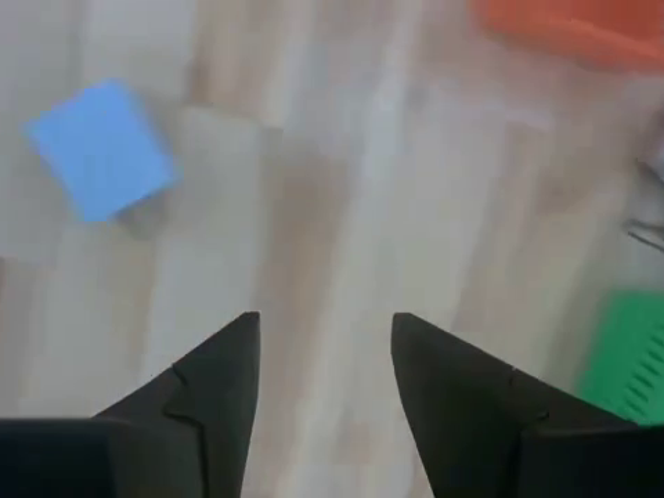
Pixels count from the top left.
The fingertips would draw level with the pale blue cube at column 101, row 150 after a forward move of 74 mm.
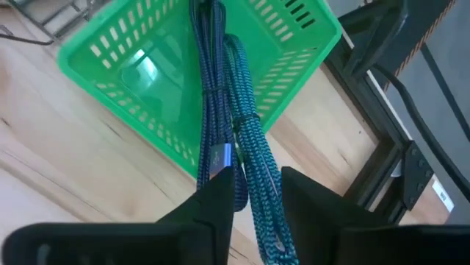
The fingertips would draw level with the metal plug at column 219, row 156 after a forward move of 20 mm.
